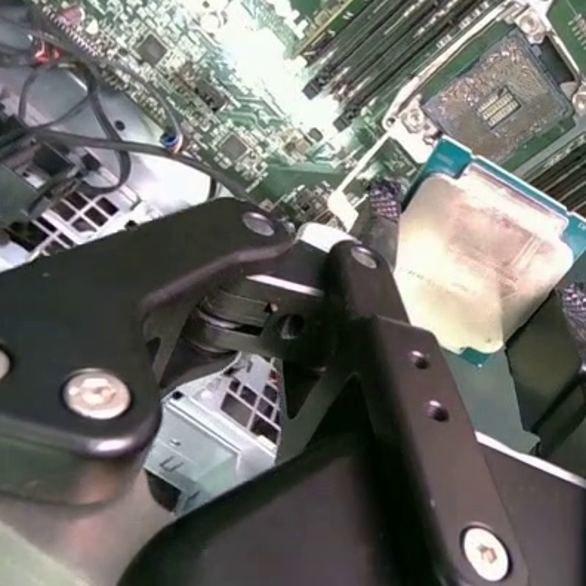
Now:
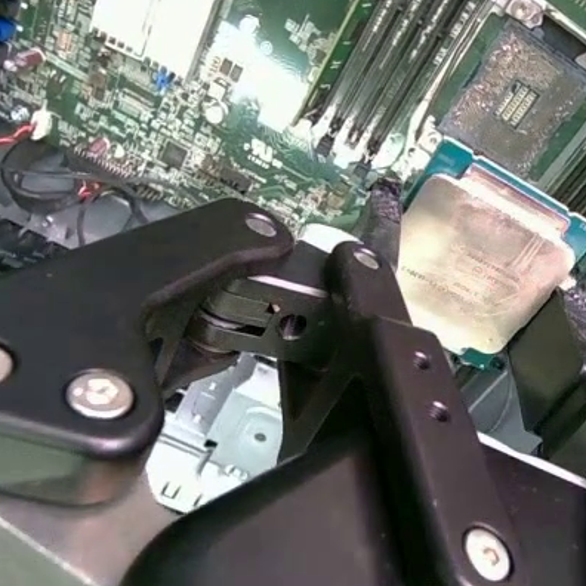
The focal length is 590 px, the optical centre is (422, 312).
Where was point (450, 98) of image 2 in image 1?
[441, 83]
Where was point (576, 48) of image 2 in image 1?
[564, 74]
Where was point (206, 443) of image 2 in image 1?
hidden
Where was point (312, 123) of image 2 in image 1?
[307, 64]
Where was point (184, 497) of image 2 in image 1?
hidden
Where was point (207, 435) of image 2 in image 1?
hidden
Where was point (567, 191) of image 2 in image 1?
hidden
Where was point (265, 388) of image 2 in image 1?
hidden
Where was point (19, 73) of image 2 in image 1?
out of view
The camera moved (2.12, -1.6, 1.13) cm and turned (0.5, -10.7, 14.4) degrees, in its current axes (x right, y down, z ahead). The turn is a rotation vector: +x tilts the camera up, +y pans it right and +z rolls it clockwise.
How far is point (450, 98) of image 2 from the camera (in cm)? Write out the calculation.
In image 1: (441, 83)
Lens distortion: small
With the camera's turn undone = (441, 83) rotated by (-0.5, 10.7, -14.4) degrees = (493, 74)
Disparity in x = 493 - 450 = 43 px
Pixels from centre = 493 - 422 = 71 px
Depth = (focal length * move right - pixels from centre * move ahead) / disparity = (590 * 2.12 - 71 * 1.13) / 43 = (1250.8 - 80.23) / 43 = 1170.57 / 43 = 27.2 cm
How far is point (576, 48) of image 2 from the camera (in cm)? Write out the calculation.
In image 1: (564, 74)
Lens distortion: small
With the camera's turn undone = (564, 74) rotated by (-0.5, 10.7, -14.4) degrees = (617, 24)
Disparity in x = 617 - 576 = 41 px
Pixels from centre = 617 - 422 = 195 px
Depth = (focal length * move right - pixels from centre * move ahead) / disparity = (590 * 2.12 - 195 * 1.13) / 41 = (1250.8 - 220.35) / 41 = 1030.45 / 41 = 25.1 cm
